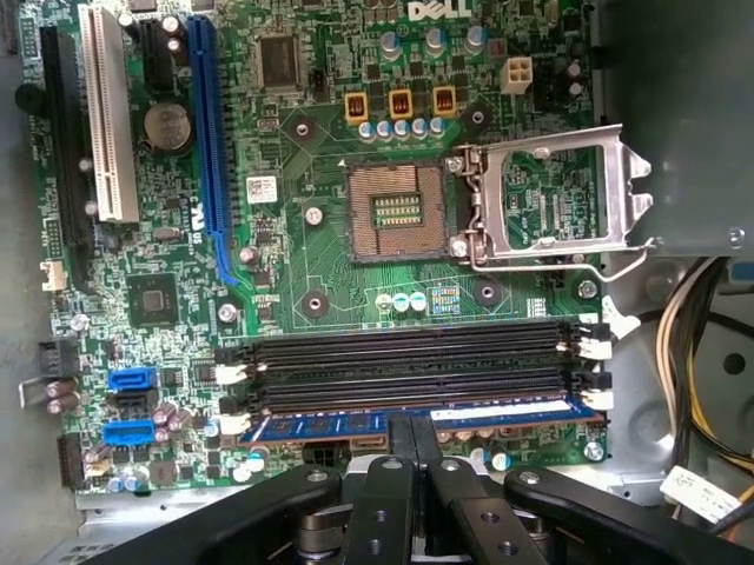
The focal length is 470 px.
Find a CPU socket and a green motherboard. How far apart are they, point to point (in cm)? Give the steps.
CPU socket: at (401, 212), depth ≈ 20.0 cm
Green motherboard: at (319, 252), depth ≈ 20.3 cm
Gap across the image ≈ 3.9 cm
Depth gap = 20.3 - 20.0 = 0.3 cm
Distance = sqrt(gap across the image^2 + depth gap^2) = sqrt(3.9^2 + 0.3^2) = 3.9 cm
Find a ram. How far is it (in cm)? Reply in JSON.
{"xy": [319, 425], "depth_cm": 18.9}
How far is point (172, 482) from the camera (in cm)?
20.9
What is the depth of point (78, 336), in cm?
20.8
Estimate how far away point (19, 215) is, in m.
0.198
